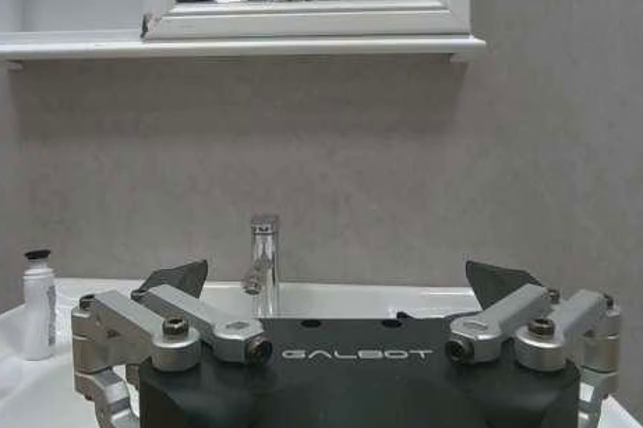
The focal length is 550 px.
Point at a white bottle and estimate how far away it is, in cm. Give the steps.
Position in the image: (41, 275)
Edges: (39, 250), (39, 358)
Size in pixels = 358 − 250 = 108 px
Actual size ≈ 15.1 cm
Distance = focal length × actual size / size in pixels = 550 × 15.1 / 108 = 76.9 cm
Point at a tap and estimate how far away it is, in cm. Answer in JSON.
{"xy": [260, 282], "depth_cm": 73.0}
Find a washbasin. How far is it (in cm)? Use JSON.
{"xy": [34, 427], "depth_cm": 62.5}
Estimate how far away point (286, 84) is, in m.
0.909
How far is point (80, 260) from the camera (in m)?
0.939
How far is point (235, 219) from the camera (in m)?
0.916
